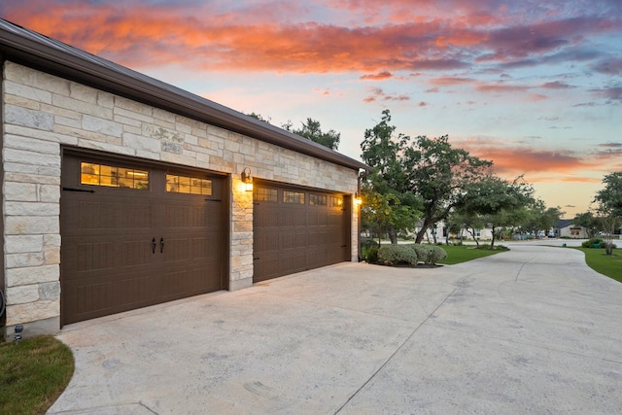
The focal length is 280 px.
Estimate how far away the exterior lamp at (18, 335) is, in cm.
332.0
